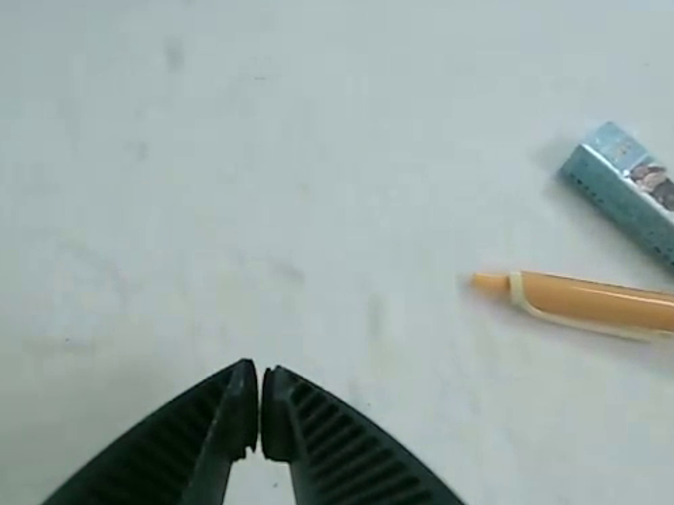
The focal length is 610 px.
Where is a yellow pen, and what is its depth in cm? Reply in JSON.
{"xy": [613, 308], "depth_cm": 17.9}
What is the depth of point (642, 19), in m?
0.22
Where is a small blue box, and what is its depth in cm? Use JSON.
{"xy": [640, 205], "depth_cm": 18.6}
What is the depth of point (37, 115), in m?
0.22
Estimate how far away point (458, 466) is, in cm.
17.6
